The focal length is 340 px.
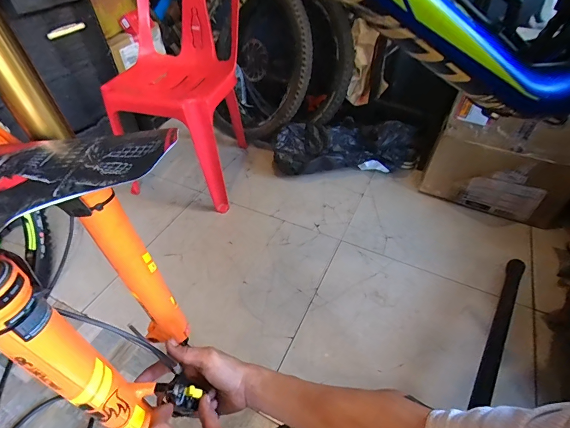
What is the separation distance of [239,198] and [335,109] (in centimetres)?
60.5

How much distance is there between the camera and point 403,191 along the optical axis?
1.377 metres

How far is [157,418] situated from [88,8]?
1383 mm

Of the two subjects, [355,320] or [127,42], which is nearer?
[355,320]

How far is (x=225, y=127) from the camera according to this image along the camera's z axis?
64.81 inches

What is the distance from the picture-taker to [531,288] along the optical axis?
3.457 feet

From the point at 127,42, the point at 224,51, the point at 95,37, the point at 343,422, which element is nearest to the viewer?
the point at 343,422

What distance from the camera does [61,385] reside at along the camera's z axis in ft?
1.006

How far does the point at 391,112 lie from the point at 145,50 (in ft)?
3.350

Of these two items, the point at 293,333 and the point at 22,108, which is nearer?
the point at 22,108

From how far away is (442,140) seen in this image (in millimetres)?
1221

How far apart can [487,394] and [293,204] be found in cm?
81.8

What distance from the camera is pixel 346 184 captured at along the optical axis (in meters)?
1.410

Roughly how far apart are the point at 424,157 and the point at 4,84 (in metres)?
1.442

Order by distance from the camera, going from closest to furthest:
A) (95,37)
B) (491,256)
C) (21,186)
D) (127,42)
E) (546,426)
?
(21,186) → (546,426) → (491,256) → (95,37) → (127,42)

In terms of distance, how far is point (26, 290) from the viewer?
263 mm

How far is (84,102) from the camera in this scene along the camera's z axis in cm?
130.2

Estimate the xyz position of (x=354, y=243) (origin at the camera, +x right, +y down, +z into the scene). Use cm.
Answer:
(24.5, 10.4, 118.7)

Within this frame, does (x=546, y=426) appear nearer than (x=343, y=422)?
Yes

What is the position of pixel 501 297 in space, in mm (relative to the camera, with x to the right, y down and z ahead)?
(660, 256, 1035)

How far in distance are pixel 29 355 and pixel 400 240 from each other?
1.098 m

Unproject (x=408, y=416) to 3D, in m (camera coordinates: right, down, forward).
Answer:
(0.143, 0.234, 0.392)

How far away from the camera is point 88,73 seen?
4.199 ft
